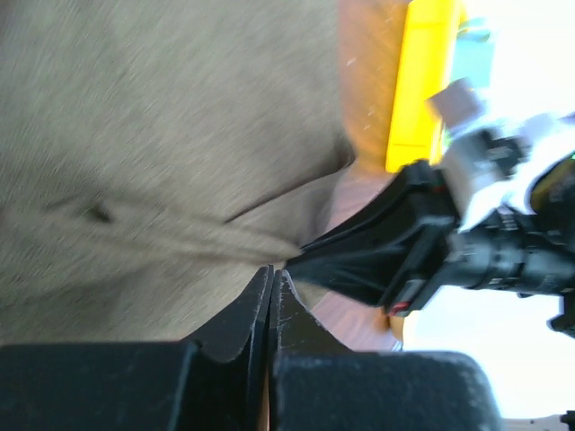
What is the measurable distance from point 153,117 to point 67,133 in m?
0.038

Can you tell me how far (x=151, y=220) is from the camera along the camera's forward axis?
16.5 cm

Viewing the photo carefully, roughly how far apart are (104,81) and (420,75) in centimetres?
40.8

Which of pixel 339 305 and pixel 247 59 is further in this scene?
pixel 339 305

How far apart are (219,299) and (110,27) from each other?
6.05 inches

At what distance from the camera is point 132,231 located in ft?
0.517

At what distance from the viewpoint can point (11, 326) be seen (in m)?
0.122

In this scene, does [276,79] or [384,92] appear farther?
[384,92]

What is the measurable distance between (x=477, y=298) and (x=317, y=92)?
0.710 m

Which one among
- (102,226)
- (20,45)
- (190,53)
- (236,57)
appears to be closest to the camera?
(20,45)

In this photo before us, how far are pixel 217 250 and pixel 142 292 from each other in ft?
0.170

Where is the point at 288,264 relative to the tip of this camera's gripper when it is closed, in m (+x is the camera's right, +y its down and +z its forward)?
(0.005, 0.010, 0.115)

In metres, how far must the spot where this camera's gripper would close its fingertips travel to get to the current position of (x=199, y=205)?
0.068

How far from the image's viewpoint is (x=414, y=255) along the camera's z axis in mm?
222

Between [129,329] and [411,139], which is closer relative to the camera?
[129,329]

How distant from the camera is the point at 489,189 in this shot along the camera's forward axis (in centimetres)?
19.0

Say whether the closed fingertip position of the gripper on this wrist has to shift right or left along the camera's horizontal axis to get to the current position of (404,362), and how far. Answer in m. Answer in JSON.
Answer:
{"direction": "right", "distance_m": 0.019}

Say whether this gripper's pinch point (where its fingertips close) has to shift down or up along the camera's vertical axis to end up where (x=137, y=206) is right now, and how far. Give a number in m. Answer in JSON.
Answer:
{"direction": "up", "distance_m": 0.030}

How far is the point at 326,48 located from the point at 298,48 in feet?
0.143

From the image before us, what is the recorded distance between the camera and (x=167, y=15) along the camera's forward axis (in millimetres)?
151

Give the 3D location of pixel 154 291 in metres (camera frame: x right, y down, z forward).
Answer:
(-0.070, 0.036, 0.174)

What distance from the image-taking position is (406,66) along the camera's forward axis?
451mm

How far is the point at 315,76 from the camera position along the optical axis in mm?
273

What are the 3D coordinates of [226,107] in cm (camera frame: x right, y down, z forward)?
(-3.7, -6.2, 19.4)

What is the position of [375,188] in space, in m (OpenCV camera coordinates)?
(0.108, -0.040, 0.462)

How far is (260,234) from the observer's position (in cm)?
24.0

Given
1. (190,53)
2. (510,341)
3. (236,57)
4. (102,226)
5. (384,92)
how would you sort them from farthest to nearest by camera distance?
(510,341) → (384,92) → (236,57) → (190,53) → (102,226)
